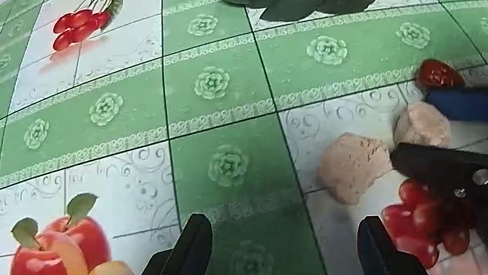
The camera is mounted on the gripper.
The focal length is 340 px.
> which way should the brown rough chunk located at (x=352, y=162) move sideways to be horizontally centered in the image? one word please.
Left.
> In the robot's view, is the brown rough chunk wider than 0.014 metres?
Yep.
